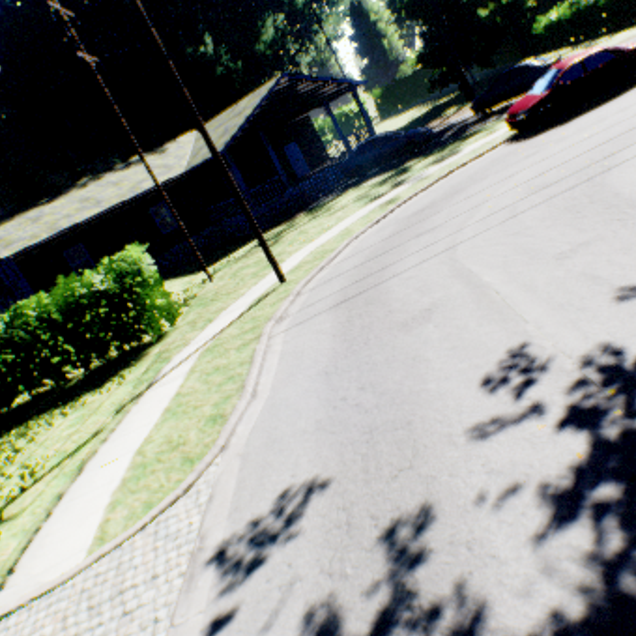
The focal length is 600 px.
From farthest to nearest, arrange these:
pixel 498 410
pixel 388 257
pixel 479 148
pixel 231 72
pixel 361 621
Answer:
pixel 231 72 > pixel 479 148 > pixel 388 257 > pixel 498 410 > pixel 361 621

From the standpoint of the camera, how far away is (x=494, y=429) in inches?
244

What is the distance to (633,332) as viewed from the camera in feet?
21.3

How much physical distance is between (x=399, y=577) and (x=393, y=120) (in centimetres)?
6716

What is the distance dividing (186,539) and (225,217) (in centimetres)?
2760

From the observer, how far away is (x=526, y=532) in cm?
483

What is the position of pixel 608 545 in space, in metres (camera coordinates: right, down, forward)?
(2.08, 1.60, 4.35)

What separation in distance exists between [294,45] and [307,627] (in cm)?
7708

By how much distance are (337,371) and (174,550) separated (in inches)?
140

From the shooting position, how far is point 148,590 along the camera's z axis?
264 inches

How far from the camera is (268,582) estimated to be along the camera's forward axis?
5849 mm

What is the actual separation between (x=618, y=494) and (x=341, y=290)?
30.4 feet

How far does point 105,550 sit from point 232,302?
33.8ft

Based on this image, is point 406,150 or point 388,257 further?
point 406,150

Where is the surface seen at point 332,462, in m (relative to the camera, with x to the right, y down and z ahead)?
(0.18, 1.65, 7.18)

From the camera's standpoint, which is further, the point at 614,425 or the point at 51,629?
the point at 51,629

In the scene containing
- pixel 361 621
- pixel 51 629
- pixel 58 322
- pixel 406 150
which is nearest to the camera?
pixel 361 621

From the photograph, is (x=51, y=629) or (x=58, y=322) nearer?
(x=51, y=629)

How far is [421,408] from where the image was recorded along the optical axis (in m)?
7.27

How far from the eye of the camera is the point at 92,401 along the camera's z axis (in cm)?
1539

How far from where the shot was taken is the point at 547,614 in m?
4.14

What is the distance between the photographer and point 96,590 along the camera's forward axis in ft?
23.7

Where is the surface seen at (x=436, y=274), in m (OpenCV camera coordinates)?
(2.30, -0.89, 11.39)
